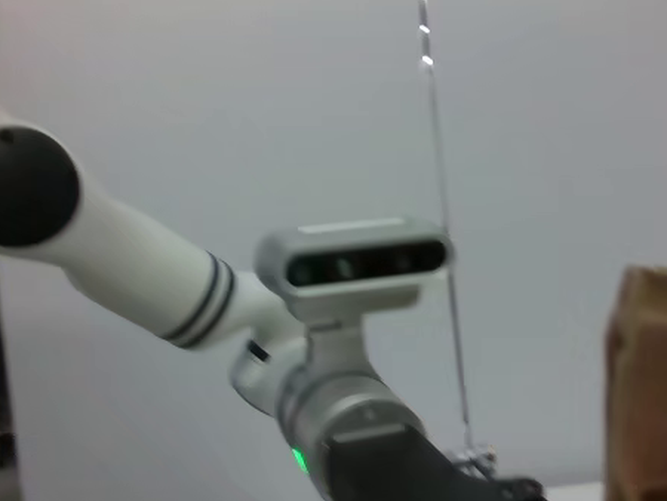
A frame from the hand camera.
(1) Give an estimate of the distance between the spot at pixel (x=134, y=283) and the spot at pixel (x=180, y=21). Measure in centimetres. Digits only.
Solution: 39.8
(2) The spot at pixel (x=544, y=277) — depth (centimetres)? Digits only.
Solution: 83.5
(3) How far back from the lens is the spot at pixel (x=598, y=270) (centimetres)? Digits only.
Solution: 83.1
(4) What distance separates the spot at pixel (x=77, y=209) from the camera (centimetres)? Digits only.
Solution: 47.7
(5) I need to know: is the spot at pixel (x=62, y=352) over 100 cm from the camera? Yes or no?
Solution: no
